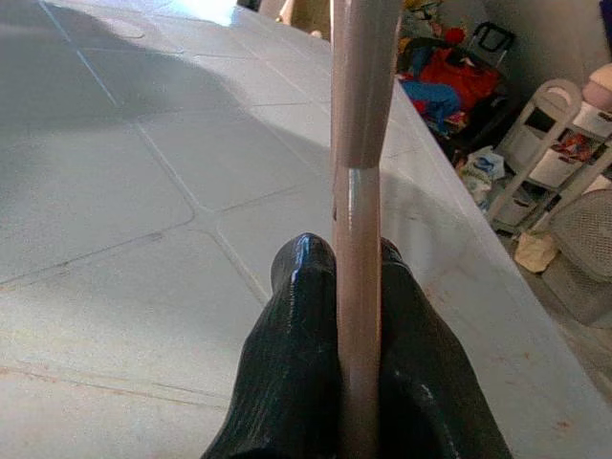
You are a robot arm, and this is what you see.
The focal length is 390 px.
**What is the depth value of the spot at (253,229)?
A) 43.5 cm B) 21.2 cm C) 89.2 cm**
B

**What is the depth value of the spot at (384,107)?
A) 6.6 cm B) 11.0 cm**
A

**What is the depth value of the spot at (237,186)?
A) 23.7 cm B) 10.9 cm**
A

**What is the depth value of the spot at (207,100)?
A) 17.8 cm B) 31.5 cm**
B

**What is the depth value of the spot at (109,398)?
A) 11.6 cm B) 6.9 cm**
A

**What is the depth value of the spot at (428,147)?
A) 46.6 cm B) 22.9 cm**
A

